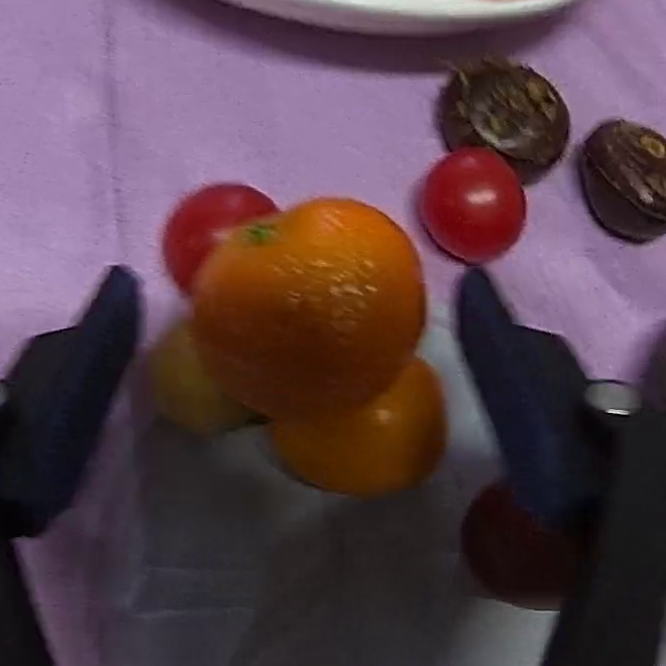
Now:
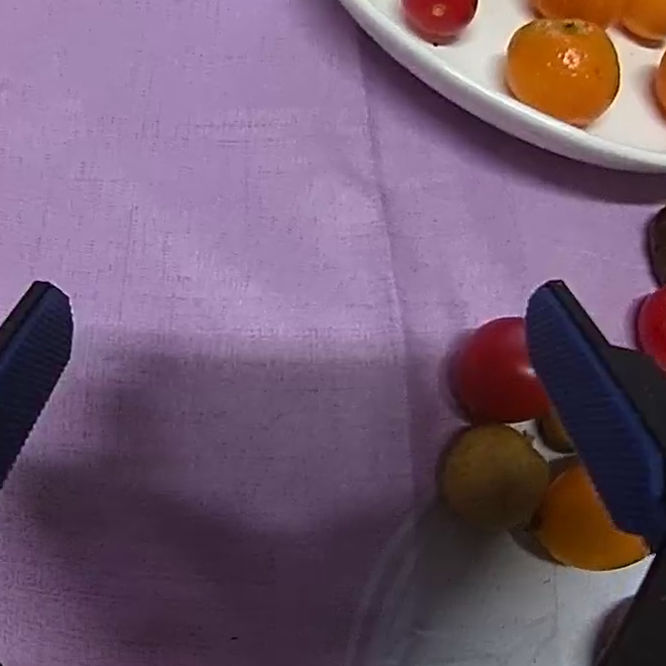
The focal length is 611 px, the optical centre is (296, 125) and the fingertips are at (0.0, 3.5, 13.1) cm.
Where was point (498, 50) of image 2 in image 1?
out of view
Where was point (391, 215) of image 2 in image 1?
[118, 107]
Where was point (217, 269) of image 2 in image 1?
out of view
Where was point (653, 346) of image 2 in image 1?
[441, 231]
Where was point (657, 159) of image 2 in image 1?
[435, 16]
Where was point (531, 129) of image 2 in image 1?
[286, 4]
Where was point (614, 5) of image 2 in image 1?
out of view
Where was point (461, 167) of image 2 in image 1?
[208, 53]
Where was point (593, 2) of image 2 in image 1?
out of view
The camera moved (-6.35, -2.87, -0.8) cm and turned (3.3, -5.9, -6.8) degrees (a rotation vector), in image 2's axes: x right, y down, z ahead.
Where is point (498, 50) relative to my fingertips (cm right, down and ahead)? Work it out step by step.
In image 1: out of view, so can't triangulate
Estimated depth ~ 23.7 cm
Right of the camera ~ 8.2 cm
Down from the camera ~ -3.1 cm
Offset = (right, down, depth) - fingertips = (8.2, -3.1, 23.7) - (0.0, 3.5, 13.1) = (8.2, -6.6, 10.6) cm
Between the fingers? no
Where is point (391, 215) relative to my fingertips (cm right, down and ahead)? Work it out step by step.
In image 1: (118, 107)
Lens distortion: small
With the camera's turn undone = (118, 107) rotated by (-3.3, 5.9, 6.8) degrees = (186, 125)
Parallax in x = 186 - 391 = -205 px
Pixels from centre = 186 - 296 = -110 px
Depth = (focal length * move right - pixels from centre * move ahead) / parallax = (611 * (-6.35) - (-110) * (-0.8)) / (-205) = (-3879.85 - 88) / (-205) = -3967.85 / (-205) = 19.4 cm
Right of the camera = (x - centre x) * depth / focal length = (391 - 296) * 19.4 / 611 = 3.0 cm
Down from the camera = (y - centre y) * depth / focal length = (215 - 125) * 19.4 / 611 = 2.9 cm
Offset = (right, down, depth) - fingertips = (3.0, 2.9, 19.4) - (0.0, 3.5, 13.1) = (3.0, -0.6, 6.3) cm
Between the fingers? no
